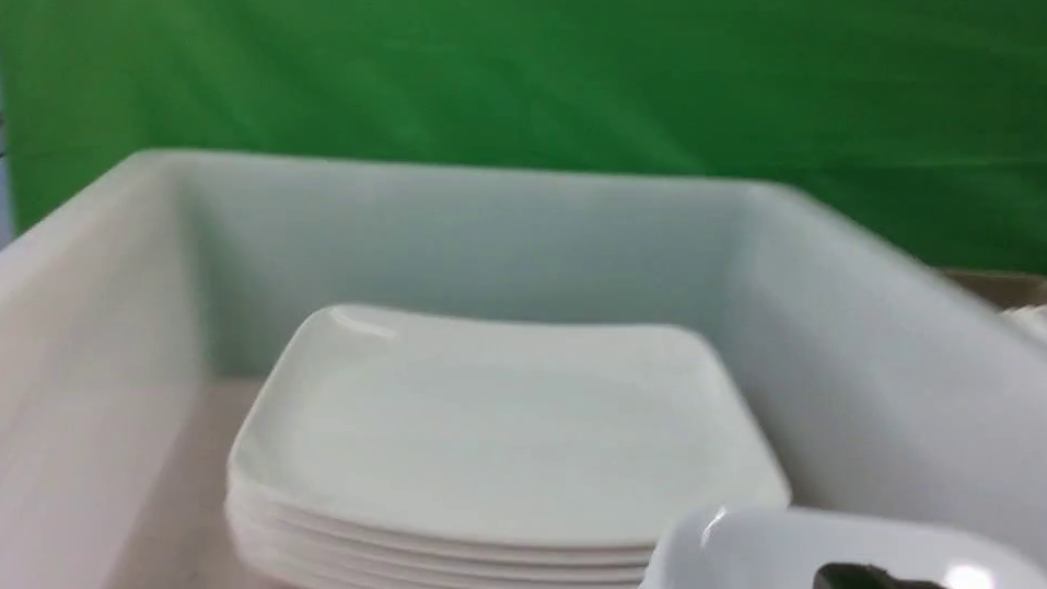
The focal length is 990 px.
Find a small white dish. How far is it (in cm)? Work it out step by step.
Position in the image: (462, 431)
Edges: (248, 414), (769, 449)
Size in pixels = √((769 - 248)² + (449 - 414)²) = 522 px
True size ≈ 23.6 cm
Depth = focal length × true size / size in pixels = 990 × 23.6 / 522 = 44.8 cm
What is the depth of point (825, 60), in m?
0.621
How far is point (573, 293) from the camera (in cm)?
62.2
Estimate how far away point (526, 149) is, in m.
0.629
